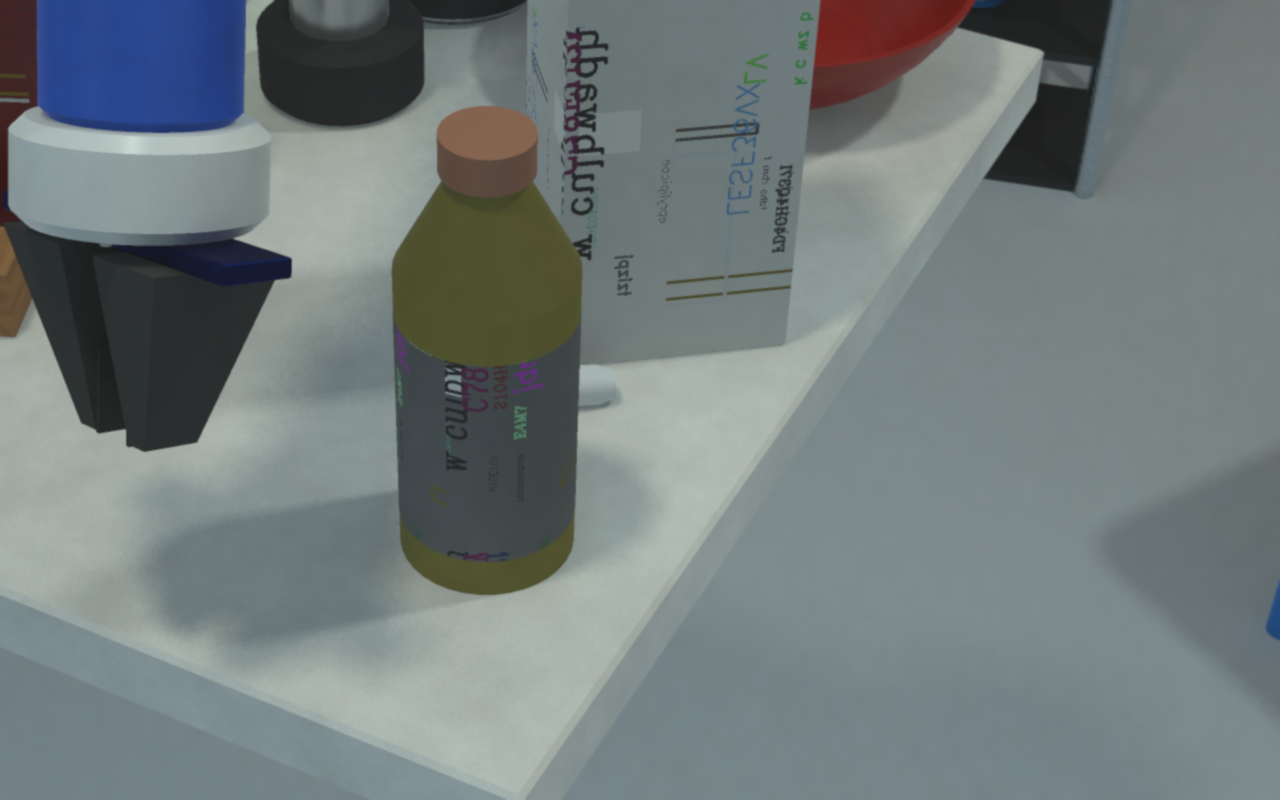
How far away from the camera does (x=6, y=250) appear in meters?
0.85

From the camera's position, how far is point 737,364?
863mm

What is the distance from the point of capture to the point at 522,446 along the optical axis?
28.51 inches

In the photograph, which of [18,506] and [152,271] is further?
[18,506]

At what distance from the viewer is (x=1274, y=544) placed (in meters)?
2.08

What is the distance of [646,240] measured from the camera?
828mm

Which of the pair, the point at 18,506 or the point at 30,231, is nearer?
the point at 30,231

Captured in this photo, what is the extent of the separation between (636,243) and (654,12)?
0.09 metres

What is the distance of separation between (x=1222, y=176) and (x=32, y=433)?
77.27 inches

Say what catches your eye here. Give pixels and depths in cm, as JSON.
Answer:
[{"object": "bottle", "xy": [487, 365], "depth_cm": 70.1}]

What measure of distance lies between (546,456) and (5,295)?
0.24 m

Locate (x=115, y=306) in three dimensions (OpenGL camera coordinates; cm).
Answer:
(-14.5, 2.6, -63.8)

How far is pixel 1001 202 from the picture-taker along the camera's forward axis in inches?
98.46

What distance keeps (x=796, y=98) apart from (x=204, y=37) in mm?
249

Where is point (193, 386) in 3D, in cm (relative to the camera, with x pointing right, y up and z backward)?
(-12.6, 0.4, -65.2)

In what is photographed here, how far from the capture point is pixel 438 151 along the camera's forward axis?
0.68 m

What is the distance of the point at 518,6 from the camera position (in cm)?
105.6

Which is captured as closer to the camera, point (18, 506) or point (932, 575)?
point (18, 506)
